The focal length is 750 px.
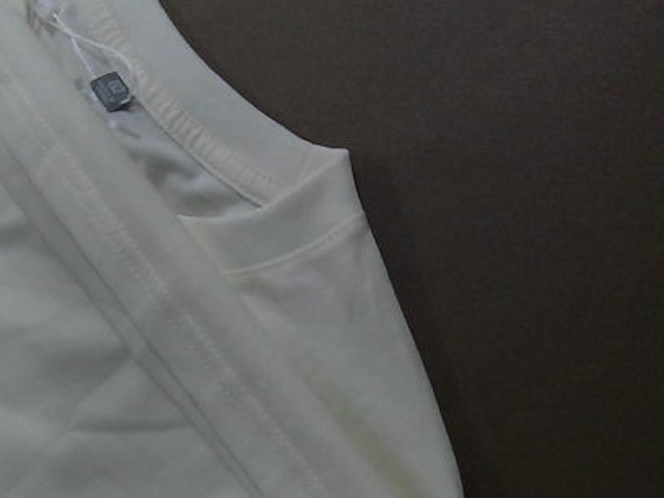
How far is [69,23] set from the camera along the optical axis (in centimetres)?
29.7

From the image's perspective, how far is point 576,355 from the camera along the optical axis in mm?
240

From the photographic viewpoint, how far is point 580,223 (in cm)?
24.5

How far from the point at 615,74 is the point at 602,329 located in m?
0.082

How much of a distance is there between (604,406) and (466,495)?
0.173 ft

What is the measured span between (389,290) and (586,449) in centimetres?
8.1

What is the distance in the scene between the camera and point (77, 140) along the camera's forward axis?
27.9 centimetres

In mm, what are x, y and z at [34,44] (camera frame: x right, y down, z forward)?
(-114, -78, 292)

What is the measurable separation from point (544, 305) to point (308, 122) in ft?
0.339

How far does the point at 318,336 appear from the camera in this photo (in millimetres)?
260

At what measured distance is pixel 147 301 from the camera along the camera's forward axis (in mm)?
263

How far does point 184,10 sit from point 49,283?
0.116m

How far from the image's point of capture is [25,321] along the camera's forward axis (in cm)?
28.8

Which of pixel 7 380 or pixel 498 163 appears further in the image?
pixel 7 380

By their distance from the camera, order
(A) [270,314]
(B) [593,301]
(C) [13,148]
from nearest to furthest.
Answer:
(B) [593,301], (A) [270,314], (C) [13,148]

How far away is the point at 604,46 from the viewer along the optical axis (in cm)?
24.9

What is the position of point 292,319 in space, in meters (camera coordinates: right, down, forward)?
(-0.014, 0.025, 0.263)

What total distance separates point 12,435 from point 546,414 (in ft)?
0.650

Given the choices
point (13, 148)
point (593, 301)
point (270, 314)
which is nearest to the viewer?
point (593, 301)

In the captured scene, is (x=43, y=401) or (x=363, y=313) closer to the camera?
(x=363, y=313)

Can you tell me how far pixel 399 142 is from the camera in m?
0.263

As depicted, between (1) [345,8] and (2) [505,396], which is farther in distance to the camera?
(1) [345,8]

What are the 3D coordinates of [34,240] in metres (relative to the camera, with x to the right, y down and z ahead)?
(-0.115, -0.003, 0.290)
